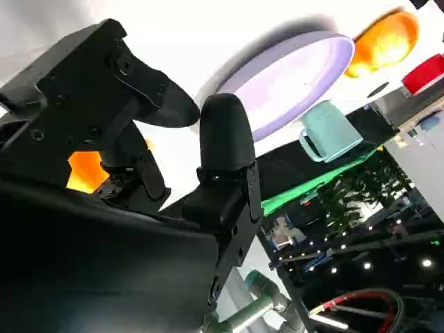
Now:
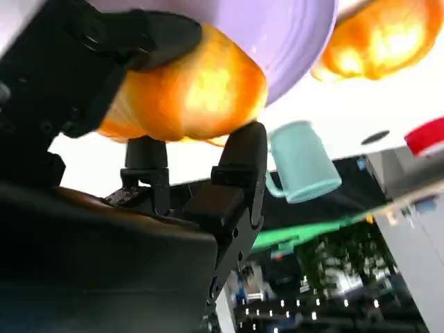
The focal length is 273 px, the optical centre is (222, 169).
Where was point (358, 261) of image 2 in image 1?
[375, 188]
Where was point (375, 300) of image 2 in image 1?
[397, 218]
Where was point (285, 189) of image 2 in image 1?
[323, 156]
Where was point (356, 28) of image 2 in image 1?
[362, 50]
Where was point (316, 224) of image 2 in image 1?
[337, 168]
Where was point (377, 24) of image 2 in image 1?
[376, 46]
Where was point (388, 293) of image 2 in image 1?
[407, 209]
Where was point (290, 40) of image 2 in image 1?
[320, 67]
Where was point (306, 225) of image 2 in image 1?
[329, 171]
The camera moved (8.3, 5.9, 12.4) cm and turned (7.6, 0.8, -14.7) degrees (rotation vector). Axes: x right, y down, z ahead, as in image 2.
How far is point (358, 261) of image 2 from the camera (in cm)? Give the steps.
Match in image 1: (375, 188)
Lens distortion: small
Without the rotation = (375, 188) rotated by (-7.6, -0.8, 14.7) degrees = (360, 263)
Disparity in x = 360 - 358 = 2 px, too small to triangulate
Estimated depth: about 384.1 cm
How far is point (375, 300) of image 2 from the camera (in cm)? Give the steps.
Match in image 1: (397, 218)
Lens distortion: small
Without the rotation = (397, 218) rotated by (-7.6, -0.8, 14.7) degrees = (376, 300)
Disparity in x = 376 - 375 = 1 px, too small to triangulate
Estimated depth: about 380.6 cm
